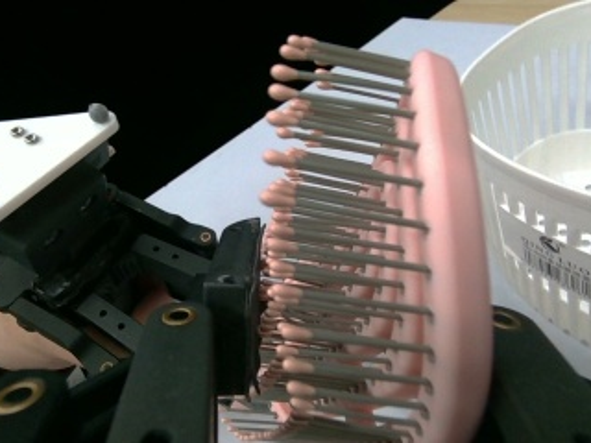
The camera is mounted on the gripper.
**Question:** Is the distance from the camera to point <21, 268> greater than the distance to the basket @ <588, 174>? Format: JSON
**Answer:** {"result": false}

**Question:** I want to know how far point <518, 109> is from the basket @ <588, 174>. Give it in mm. Format: JSON
**Answer:** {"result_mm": 60}

**Question:** Where along the depth axis is point <434, 102>, counting from the camera? Give it in mm. Format: JSON
**Answer:** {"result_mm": 64}

**Question:** Which is closer to the camera if you compare point <556, 39> and point <89, 329>? Format: JSON
**Answer:** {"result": "point <89, 329>"}

**Question:** Estimate the camera's range to point <518, 109>. Give it in mm. Format: JSON
**Answer:** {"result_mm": 223}

**Question:** How far is point <403, 41> from me, looking through this camera? Give it in mm. Format: JSON
**Answer:** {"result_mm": 465}

**Question:** Estimate the real-world distance between point <403, 41> and point <434, 102>. Give it in mm. Format: JSON
**Answer:** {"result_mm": 455}

